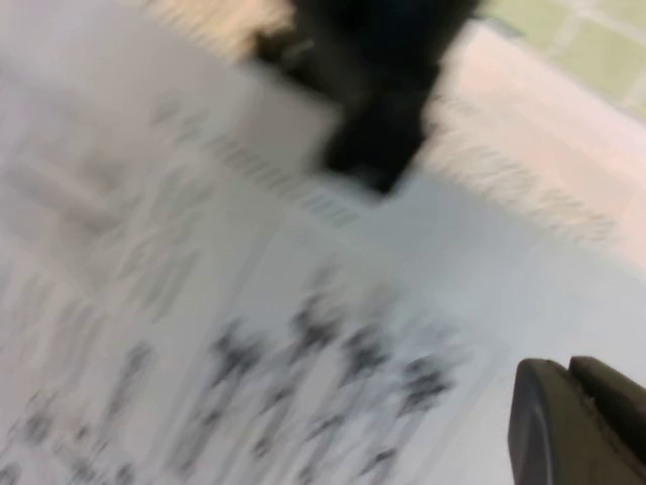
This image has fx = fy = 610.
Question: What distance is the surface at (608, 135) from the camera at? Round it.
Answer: 29 centimeters.

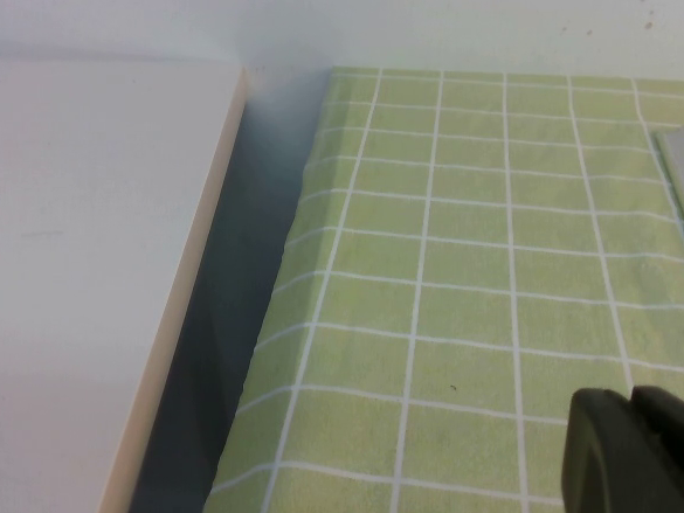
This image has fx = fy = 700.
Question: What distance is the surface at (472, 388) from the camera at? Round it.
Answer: 30 centimeters.

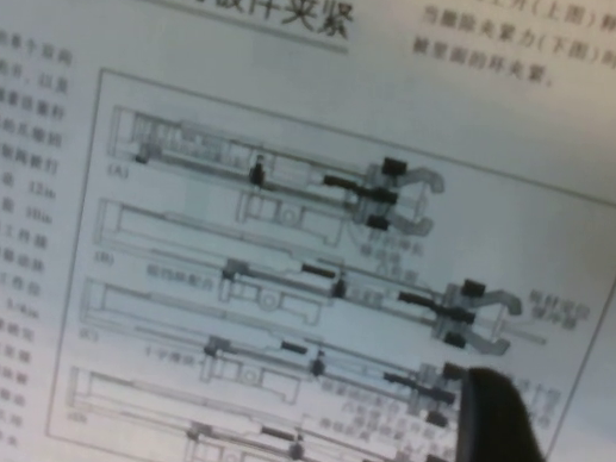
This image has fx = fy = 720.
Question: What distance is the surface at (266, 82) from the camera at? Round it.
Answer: 12 centimeters.

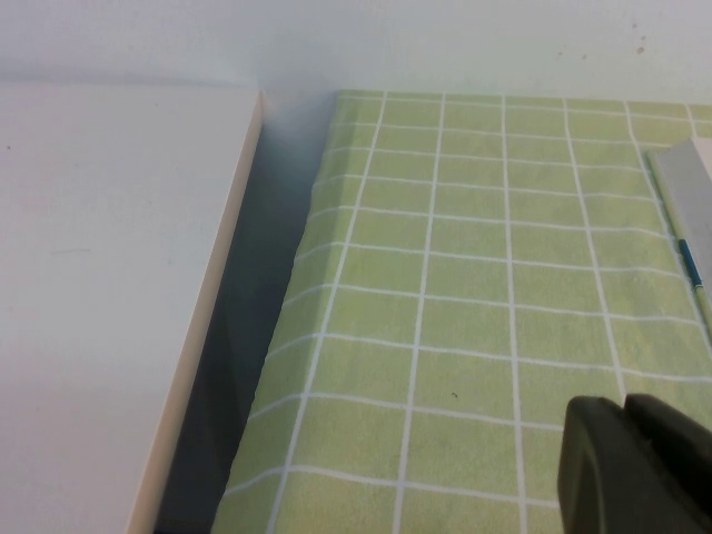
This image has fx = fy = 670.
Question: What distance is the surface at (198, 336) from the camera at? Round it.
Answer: 34 centimeters.

